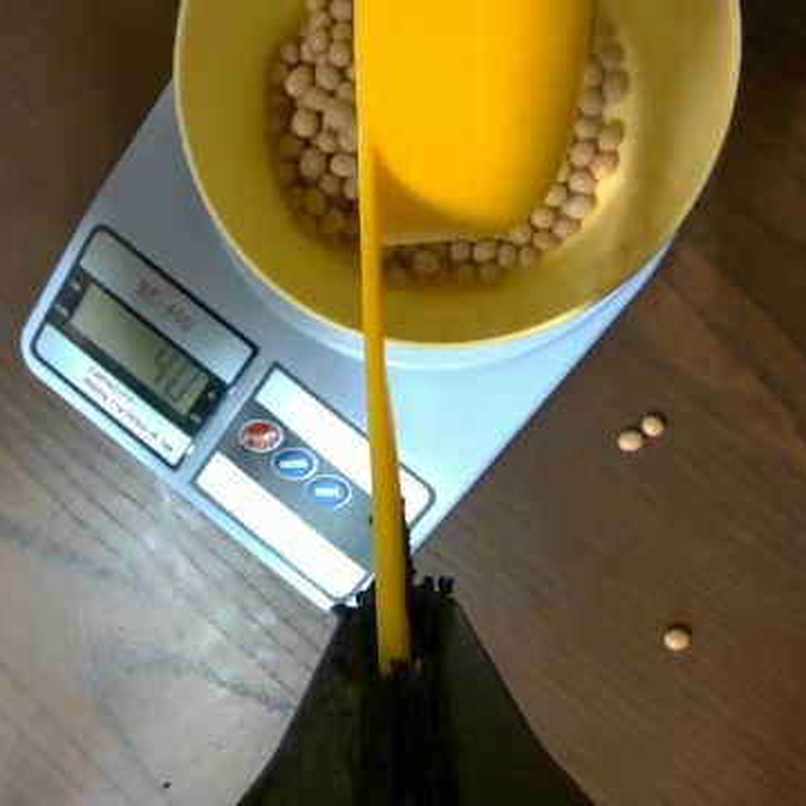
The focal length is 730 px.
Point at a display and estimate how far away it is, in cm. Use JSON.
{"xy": [146, 354], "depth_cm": 24.2}
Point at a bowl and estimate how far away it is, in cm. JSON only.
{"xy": [679, 34], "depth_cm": 15.4}
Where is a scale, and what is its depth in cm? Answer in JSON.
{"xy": [211, 377], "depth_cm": 23.9}
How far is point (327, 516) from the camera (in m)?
0.241
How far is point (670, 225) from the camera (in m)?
0.149
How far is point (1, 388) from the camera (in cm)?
27.3
